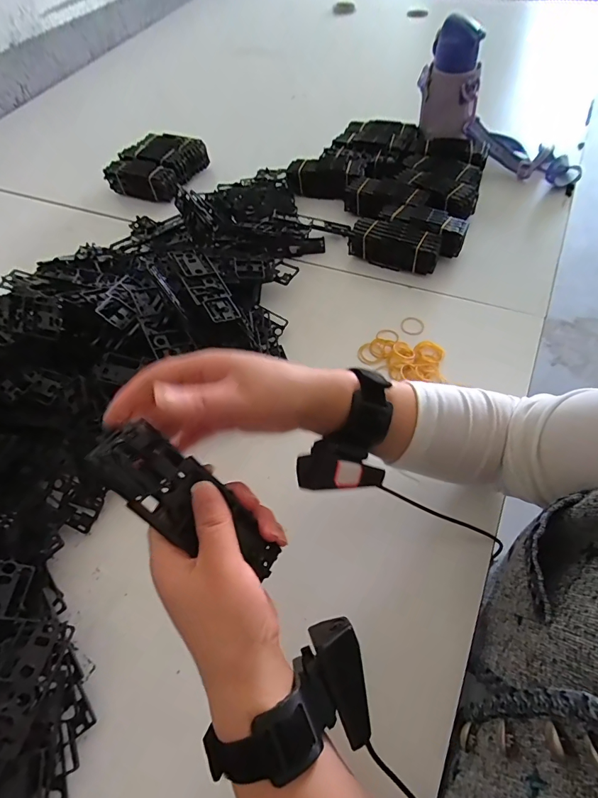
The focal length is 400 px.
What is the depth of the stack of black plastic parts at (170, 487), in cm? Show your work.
Edges: (104, 433), (270, 574)
Real size ≈ 13.3 cm
Size in the image = √((270 - 104)² + (574 - 433)²) = 218 px
Depth = focal length × real size / size in the image = 400 × 13.3 / 218 = 24.4 cm
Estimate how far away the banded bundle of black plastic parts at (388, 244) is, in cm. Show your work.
Edges: (349, 235), (439, 256)
Real size ≈ 13.3 cm
Size in the image = √((439 - 349)² + (256 - 235)²) = 92 px
Depth = focal length × real size / size in the image = 400 × 13.3 / 92 = 57.8 cm
